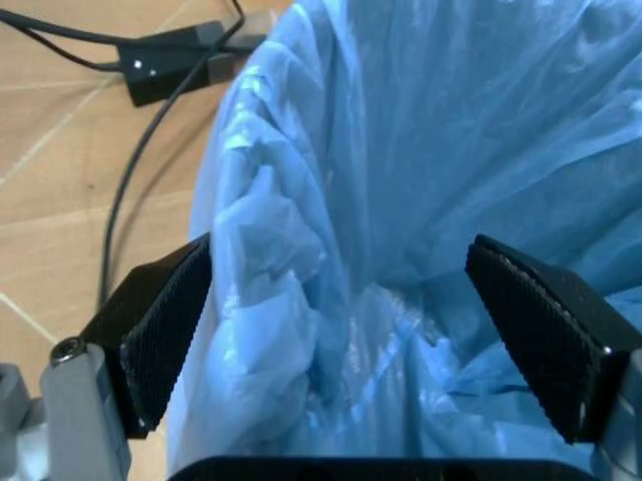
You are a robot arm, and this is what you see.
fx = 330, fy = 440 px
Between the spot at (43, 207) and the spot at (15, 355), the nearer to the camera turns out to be the spot at (15, 355).
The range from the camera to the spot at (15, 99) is 344 millimeters.
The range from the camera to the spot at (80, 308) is 281 millimeters.
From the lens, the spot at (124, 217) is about 317 millimeters away.
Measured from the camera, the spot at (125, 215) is 318 millimeters away.
